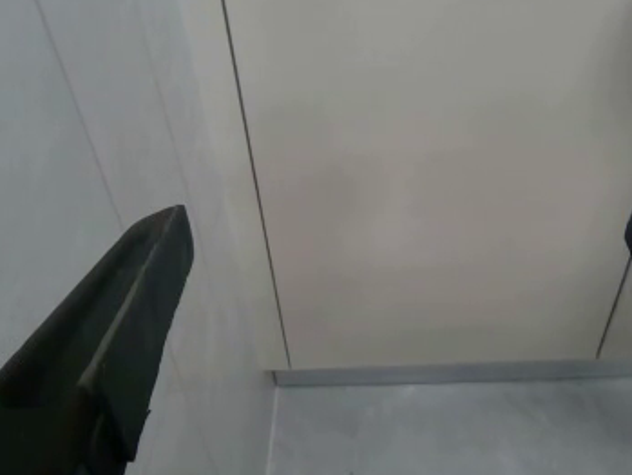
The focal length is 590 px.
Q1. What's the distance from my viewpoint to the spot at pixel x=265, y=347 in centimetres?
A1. 74.8

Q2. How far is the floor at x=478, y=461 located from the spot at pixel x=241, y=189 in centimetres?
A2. 47.9

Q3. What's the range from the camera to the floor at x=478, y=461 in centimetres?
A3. 76.1

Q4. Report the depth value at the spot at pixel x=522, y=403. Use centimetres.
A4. 82.4

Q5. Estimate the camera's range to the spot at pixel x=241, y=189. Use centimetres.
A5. 60.2

